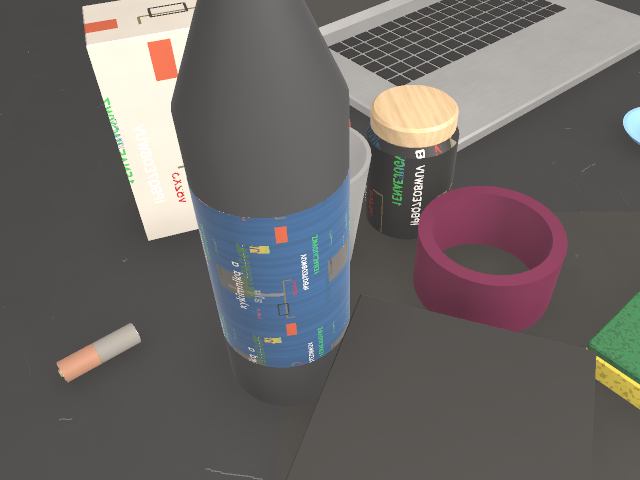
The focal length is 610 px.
<question>Give the depth of the spot at x=369, y=217 relative to the camera. In centimetres, please. No need to be exact.</question>
<answer>about 46 cm</answer>
<question>Give the depth of the spot at x=146, y=14 relative to the camera. In centimetres, please. No need to be exact.</question>
<answer>about 39 cm</answer>
<question>Give the depth of the battery at pixel x=98, y=352 relative to the camera. In centimetres, please. No need to be exact.</question>
<answer>about 38 cm</answer>
<question>Give the depth of the jar at pixel x=409, y=156 relative to the camera. In centimetres, please. No need to be exact.</question>
<answer>about 40 cm</answer>
